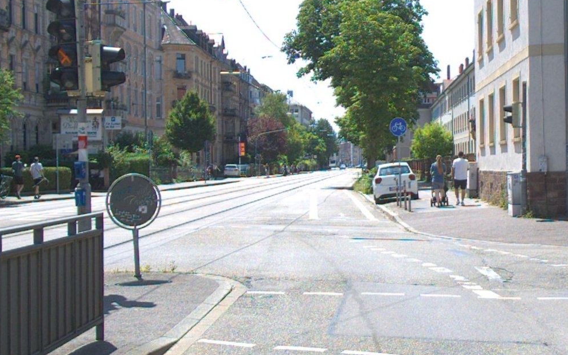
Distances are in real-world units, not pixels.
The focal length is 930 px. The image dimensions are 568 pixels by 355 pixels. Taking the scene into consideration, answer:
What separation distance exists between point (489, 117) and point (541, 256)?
16.2m

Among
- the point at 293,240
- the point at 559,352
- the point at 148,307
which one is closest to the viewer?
the point at 559,352

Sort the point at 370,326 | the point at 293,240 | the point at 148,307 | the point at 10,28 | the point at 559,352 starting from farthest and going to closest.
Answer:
the point at 10,28 > the point at 293,240 > the point at 148,307 > the point at 370,326 > the point at 559,352

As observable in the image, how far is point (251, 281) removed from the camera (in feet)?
39.4

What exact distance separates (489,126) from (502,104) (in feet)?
10.00

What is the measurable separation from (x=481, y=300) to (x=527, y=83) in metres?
13.5

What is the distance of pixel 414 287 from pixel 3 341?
670 cm

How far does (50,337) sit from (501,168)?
23.3 m

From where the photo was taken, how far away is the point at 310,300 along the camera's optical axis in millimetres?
10534

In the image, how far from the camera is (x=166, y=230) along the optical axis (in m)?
22.4

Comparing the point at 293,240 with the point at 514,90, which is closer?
the point at 293,240

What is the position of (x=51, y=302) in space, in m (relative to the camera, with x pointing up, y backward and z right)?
(-0.82, -6.57, -1.59)

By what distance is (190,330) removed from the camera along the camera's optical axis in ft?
28.7

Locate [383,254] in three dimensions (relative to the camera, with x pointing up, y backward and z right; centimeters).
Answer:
(-124, -1555, 168)

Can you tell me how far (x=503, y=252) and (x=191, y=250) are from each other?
550 centimetres

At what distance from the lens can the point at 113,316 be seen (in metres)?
9.35

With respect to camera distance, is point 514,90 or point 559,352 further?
point 514,90

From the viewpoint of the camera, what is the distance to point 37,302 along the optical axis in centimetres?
628

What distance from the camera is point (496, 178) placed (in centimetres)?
2913

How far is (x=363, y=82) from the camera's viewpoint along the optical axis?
51.9 m

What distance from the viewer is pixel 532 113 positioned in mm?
22750

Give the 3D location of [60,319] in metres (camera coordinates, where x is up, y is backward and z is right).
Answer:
(-0.95, -6.70, -1.56)

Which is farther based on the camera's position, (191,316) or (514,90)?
(514,90)
